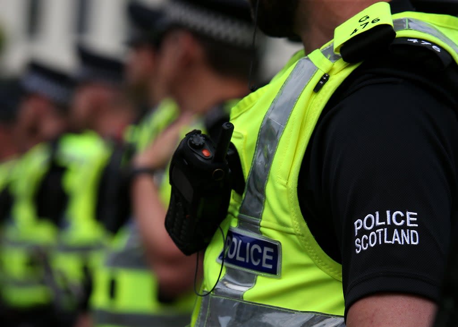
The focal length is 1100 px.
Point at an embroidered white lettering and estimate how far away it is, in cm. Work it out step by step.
Pixel: (386, 231)
Edges: (355, 235), (417, 225)
Span in the image = √((417 - 355)² + (235 - 225)²) = 63 px
Physical span ≈ 6.7 cm
Depth = focal length · physical span / span in the image = 1100 · 6.7 / 63 = 117.0 cm
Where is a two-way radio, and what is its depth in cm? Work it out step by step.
Pixel: (198, 189)
Edges: (187, 254), (224, 123)
Span in the image = √((224 - 187)² + (254 - 123)²) = 136 px
Physical span ≈ 16.6 cm
Depth = focal length · physical span / span in the image = 1100 · 16.6 / 136 = 134.3 cm
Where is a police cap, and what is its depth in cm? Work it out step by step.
Pixel: (48, 82)
Edges: (25, 72), (72, 93)
Span in the image = √((72 - 25)² + (93 - 72)²) = 51 px
Physical span ≈ 19.7 cm
Depth = focal length · physical span / span in the image = 1100 · 19.7 / 51 = 424.9 cm
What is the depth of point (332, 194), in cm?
121.0
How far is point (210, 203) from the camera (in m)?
1.342
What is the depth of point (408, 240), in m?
1.156
